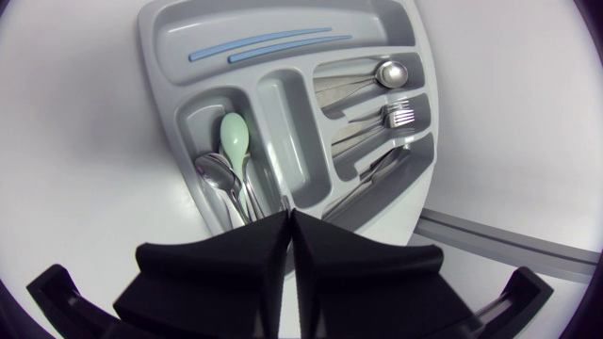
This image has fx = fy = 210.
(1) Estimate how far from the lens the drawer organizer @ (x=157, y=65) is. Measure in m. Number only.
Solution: 0.121
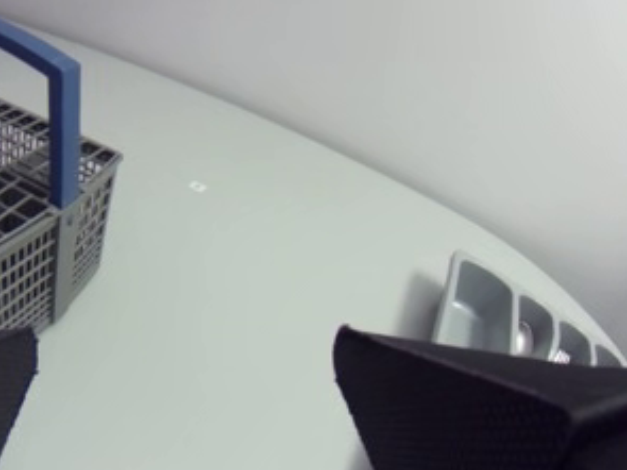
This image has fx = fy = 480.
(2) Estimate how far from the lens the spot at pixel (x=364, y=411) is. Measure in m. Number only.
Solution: 0.102
